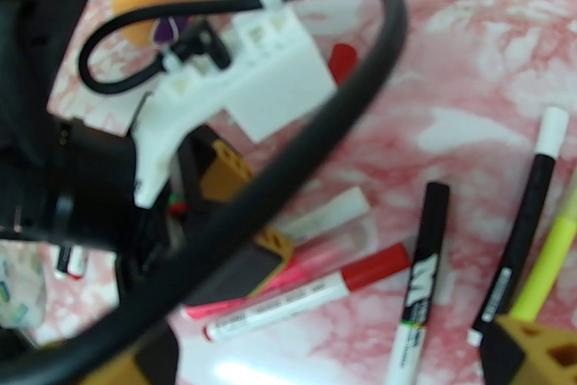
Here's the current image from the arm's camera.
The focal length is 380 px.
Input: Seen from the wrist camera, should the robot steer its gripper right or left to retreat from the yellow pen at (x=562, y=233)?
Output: left
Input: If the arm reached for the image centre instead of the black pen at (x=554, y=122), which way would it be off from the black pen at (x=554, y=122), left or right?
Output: left
